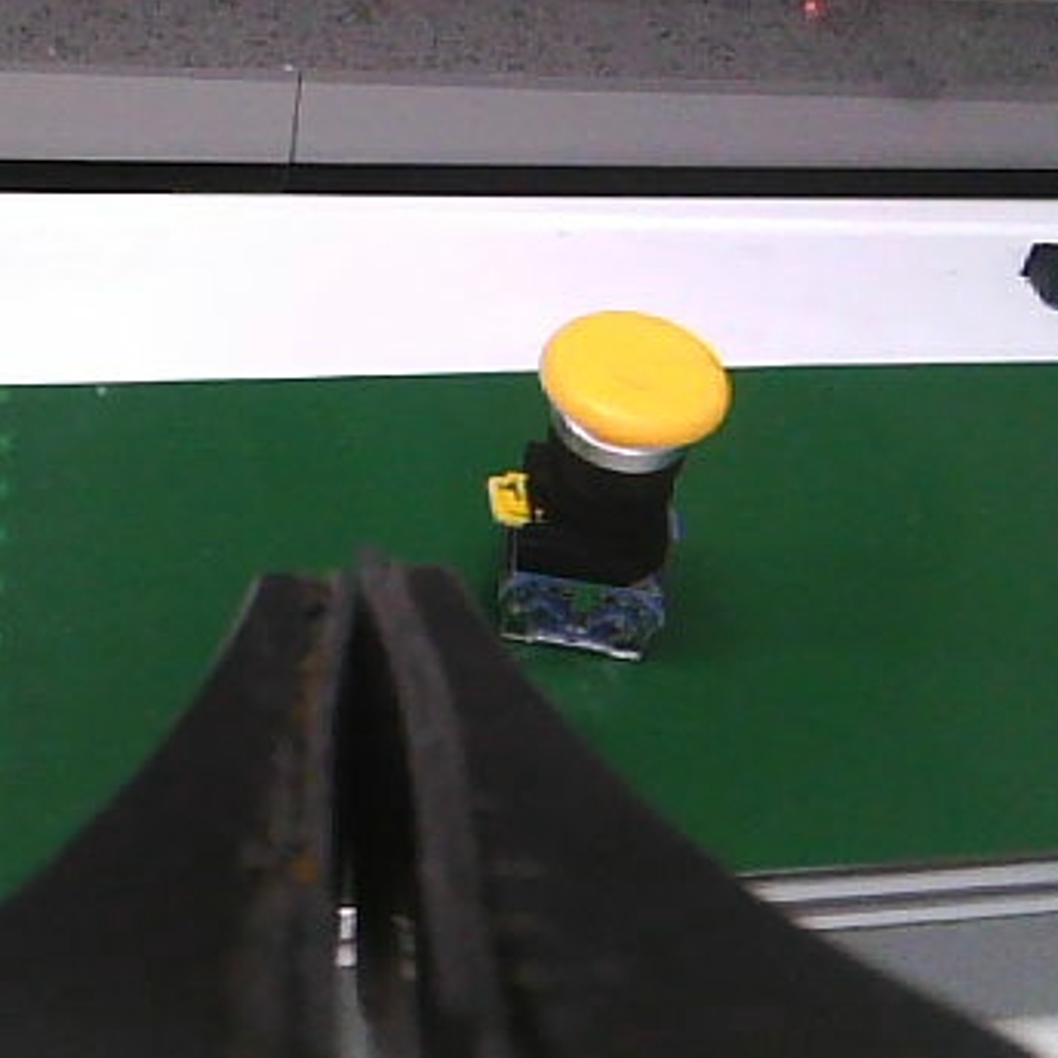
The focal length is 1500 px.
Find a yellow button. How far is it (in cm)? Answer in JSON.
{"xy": [632, 376], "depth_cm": 31.2}
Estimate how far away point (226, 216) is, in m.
0.573
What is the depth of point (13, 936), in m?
0.067
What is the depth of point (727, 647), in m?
0.346
